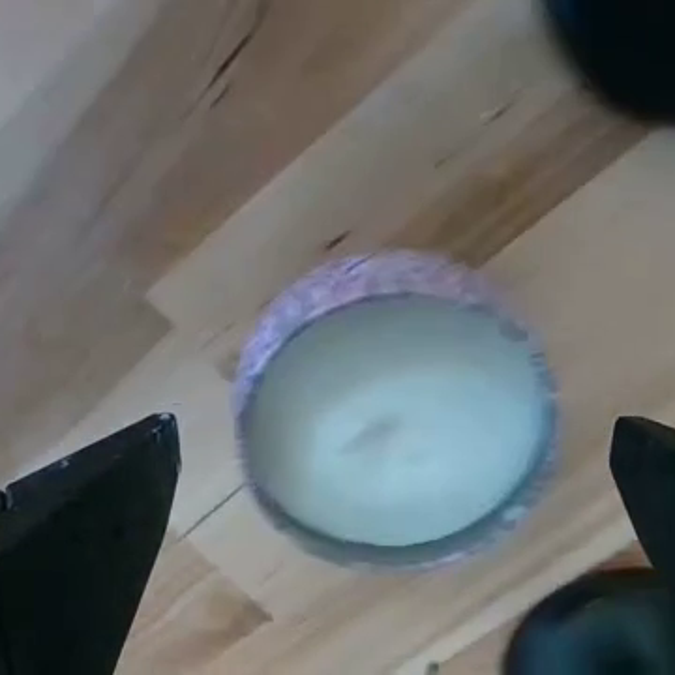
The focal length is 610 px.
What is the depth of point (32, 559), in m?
0.065
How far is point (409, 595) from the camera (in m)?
0.167
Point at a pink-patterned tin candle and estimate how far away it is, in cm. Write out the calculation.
Pixel: (394, 387)
Opposite edges: (235, 409), (555, 409)
Size in pixels = 555 - 235 = 320 px
True size ~ 5.9 cm
Distance from the camera = focal length * true size / size in pixels = 610 * 5.9 / 320 = 11.2 cm
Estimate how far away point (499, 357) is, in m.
0.108
